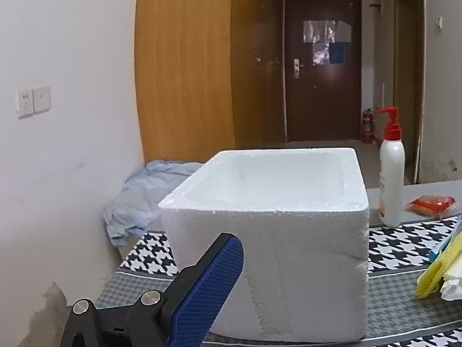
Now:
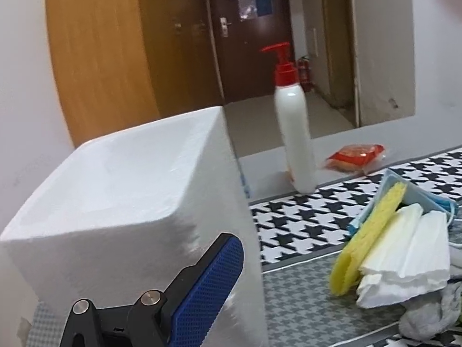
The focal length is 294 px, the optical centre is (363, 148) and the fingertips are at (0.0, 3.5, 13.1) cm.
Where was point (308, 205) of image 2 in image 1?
[394, 235]
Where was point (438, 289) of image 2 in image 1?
out of view
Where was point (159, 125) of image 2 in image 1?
[297, 152]
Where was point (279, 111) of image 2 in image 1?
[383, 159]
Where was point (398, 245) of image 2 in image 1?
out of view
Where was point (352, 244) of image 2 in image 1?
[441, 257]
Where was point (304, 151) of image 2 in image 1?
[398, 194]
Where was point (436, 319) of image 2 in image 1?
out of view
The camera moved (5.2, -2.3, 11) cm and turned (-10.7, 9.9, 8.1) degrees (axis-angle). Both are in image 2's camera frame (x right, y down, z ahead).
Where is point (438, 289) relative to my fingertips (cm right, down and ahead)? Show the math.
Match in image 1: out of view, so can't triangulate
Depth by eye ~ 19.1 cm
Right of the camera ~ 5.4 cm
Down from the camera ~ 10.2 cm
From the fingertips = (right, down, depth) - fingertips = (5.4, 10.2, 19.1) - (0.0, 3.5, 13.1) = (5.4, 6.7, 6.0) cm
If I closed now, would that point be between the fingertips? no
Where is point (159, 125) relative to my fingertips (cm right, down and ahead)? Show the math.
Match in image 1: (297, 152)
Lens distortion: too large to triangulate
Depth by eye ~ 22.5 cm
Right of the camera ~ -18.9 cm
Down from the camera ~ -2.1 cm
From the fingertips = (right, down, depth) - fingertips = (-18.9, -2.1, 22.5) - (0.0, 3.5, 13.1) = (-18.9, -5.6, 9.4) cm
If I closed now, would that point be between the fingertips? no
